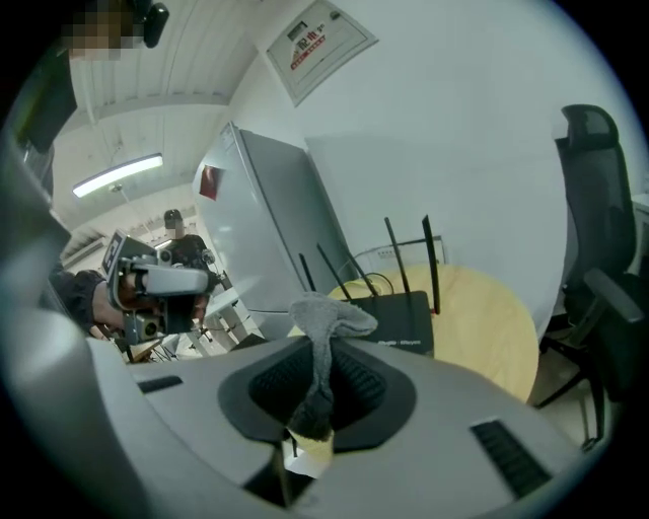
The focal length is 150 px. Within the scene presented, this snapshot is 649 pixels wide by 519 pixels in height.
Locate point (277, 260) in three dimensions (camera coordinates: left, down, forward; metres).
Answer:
(0.182, 0.005, 0.581)

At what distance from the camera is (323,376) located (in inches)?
3.55

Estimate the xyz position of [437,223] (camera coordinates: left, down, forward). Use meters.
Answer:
(-0.405, -0.126, 0.469)

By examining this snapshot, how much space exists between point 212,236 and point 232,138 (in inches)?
21.21

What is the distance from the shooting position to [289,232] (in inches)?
24.48

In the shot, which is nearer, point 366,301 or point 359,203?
point 366,301

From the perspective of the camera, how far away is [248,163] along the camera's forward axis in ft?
1.632

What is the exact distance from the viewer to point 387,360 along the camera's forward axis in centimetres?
6.5

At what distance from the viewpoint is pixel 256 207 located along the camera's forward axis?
0.527 m

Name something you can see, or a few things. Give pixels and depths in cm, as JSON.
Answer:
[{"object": "router", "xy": [398, 309], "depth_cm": 30.2}, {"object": "grey cloth", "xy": [327, 317], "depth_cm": 10.0}]

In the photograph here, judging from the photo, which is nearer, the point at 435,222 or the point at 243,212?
the point at 435,222

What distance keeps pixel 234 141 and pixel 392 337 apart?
30.82 inches

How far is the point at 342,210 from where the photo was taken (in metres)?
0.686

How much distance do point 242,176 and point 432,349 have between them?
724 millimetres

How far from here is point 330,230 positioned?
0.935 metres

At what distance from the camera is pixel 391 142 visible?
1.459 ft

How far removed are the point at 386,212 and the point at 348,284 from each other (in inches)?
12.89

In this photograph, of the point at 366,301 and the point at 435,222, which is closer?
the point at 366,301
